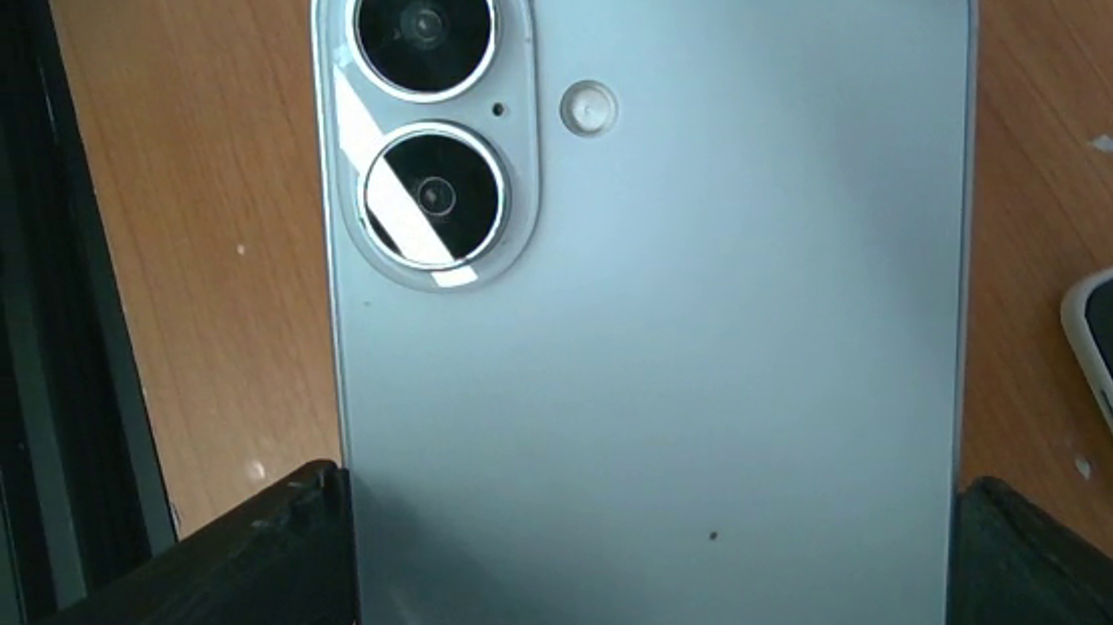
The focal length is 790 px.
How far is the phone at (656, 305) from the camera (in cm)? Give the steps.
Real span ≈ 7.0 cm
Opposite edges: (332, 305), (963, 305)
Span in pixels = 963 - 332 = 631 px
Depth = focal length · real span / span in pixels = 790 · 7.0 / 631 = 8.8 cm
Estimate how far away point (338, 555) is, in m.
0.090
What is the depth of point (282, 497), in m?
0.083
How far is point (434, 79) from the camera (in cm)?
8.3
